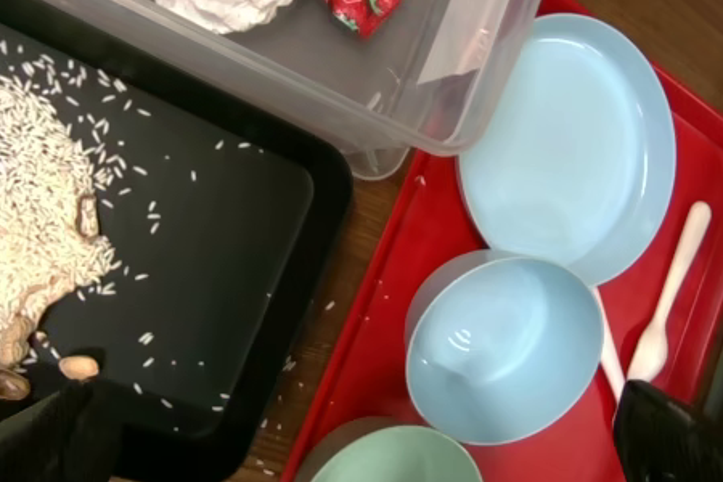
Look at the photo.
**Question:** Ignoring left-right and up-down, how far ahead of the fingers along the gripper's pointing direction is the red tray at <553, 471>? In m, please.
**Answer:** 0.19 m

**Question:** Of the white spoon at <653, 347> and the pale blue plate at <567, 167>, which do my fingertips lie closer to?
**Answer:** the pale blue plate

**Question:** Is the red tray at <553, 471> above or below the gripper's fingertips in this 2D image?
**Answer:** below

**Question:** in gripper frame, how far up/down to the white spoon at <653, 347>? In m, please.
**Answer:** down: 0.19 m

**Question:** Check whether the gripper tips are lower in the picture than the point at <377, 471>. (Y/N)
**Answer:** N

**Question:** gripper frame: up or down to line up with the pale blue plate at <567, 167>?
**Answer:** down

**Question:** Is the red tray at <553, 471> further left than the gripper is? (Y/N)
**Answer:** N

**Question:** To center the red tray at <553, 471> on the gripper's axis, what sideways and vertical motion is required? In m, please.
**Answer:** right: 0.14 m / down: 0.26 m

